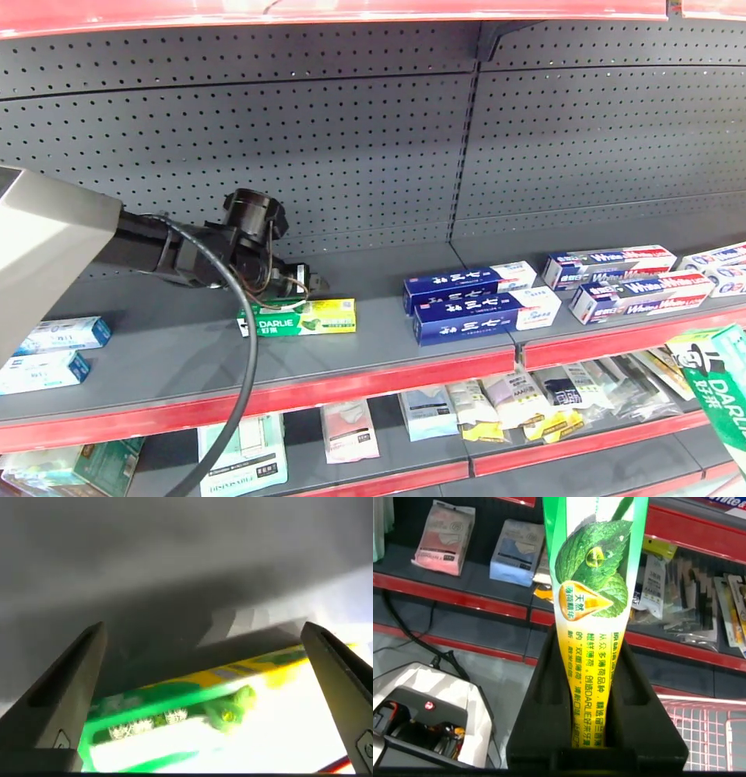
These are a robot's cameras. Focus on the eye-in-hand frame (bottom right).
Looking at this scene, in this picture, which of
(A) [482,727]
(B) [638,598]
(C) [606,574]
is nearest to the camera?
(C) [606,574]

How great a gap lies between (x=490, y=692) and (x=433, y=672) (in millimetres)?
266

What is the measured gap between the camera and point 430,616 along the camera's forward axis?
107.2 centimetres

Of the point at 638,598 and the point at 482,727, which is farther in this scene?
the point at 482,727

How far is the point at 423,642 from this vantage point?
1.060 meters

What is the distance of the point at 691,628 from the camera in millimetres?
726

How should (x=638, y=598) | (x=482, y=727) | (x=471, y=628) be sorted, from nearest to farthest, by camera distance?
(x=638, y=598) → (x=482, y=727) → (x=471, y=628)

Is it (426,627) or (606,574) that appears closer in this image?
(606,574)

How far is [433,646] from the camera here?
1117 millimetres

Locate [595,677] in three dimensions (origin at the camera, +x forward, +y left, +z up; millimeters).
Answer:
(80, -11, -13)

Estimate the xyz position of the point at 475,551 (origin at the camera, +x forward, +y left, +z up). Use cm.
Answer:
(74.2, 24.5, 24.8)

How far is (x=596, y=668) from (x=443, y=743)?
3.170ft

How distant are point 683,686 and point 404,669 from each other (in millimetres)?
1167

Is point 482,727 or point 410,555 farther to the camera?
point 482,727

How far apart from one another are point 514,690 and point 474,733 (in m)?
0.309

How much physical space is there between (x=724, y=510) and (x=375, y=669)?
1304 mm

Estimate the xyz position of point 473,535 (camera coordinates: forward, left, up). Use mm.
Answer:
(753, 256, 301)

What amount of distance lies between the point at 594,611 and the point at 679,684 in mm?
1224

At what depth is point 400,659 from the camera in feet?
3.641

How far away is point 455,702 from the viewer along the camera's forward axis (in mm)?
956

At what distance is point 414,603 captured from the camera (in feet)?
3.522

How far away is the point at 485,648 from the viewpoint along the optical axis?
3.580ft

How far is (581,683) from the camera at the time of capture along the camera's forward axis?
0.082 m
